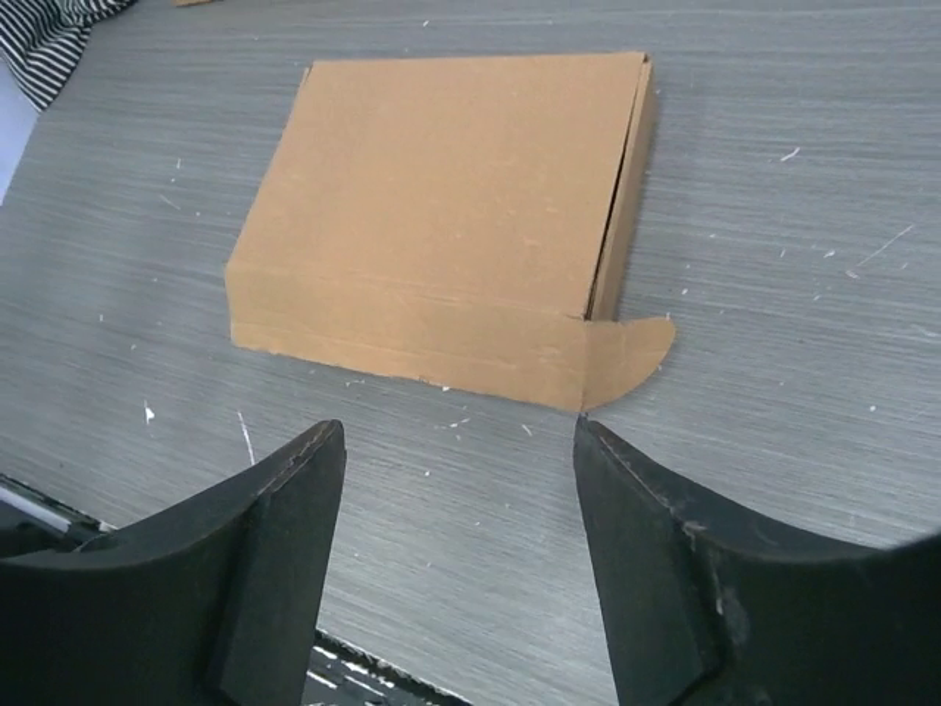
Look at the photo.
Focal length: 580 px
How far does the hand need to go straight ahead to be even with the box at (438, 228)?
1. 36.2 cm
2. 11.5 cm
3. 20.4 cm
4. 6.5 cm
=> 3.
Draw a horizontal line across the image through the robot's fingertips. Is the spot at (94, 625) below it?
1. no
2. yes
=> 2.
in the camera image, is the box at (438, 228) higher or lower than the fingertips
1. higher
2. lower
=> 1.
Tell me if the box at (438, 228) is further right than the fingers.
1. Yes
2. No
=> 2.
